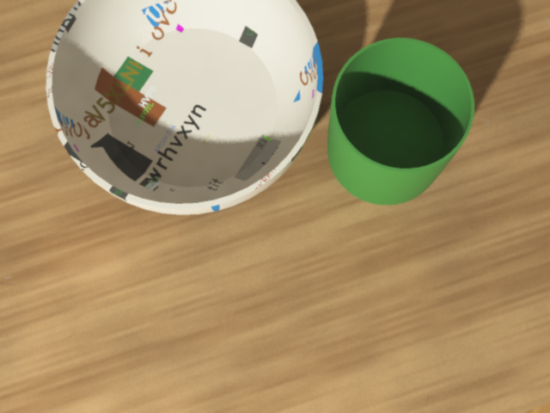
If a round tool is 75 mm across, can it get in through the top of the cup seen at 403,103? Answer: no
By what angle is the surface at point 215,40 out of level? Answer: about 0°
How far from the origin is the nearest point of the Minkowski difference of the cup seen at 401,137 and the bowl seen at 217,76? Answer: about 4 mm
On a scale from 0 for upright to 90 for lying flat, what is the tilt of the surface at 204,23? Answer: about 50°
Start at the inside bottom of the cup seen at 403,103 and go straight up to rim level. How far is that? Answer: about 45 mm
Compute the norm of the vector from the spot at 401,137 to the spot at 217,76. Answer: about 80 mm
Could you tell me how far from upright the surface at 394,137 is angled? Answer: about 90°
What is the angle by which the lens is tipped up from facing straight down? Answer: about 14°
